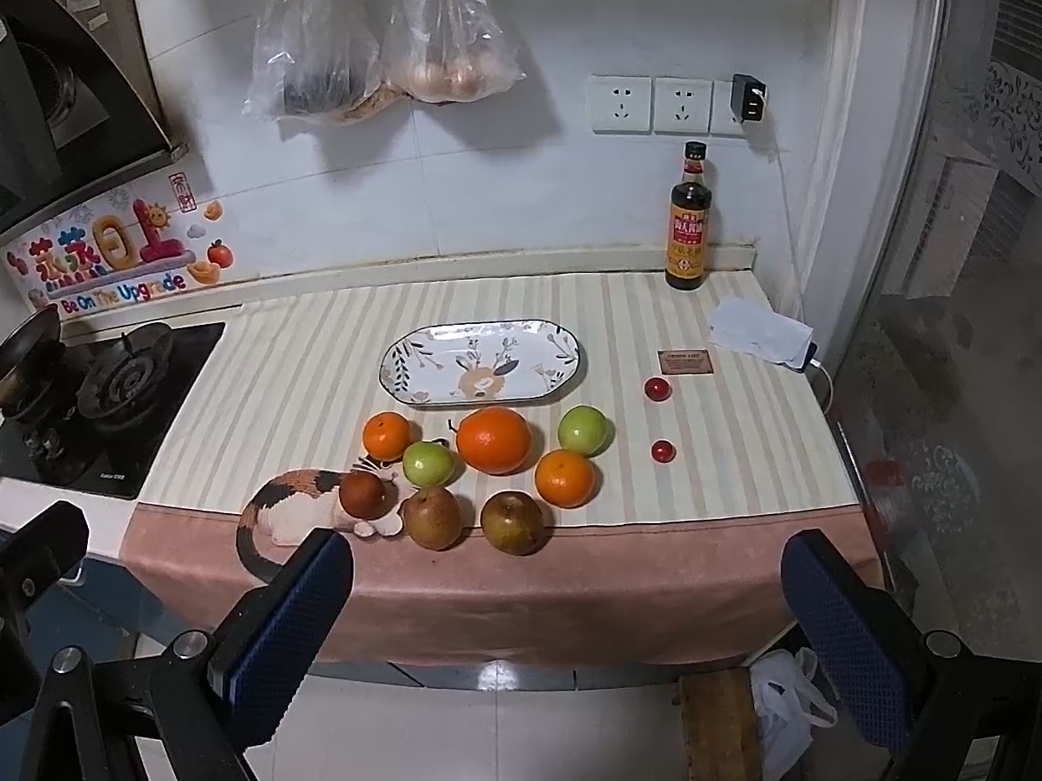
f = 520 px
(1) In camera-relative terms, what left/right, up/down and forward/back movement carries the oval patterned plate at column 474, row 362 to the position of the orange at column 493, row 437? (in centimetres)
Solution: right by 4.8; down by 9.0; back by 15.7
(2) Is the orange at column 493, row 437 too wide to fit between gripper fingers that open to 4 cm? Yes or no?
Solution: Yes
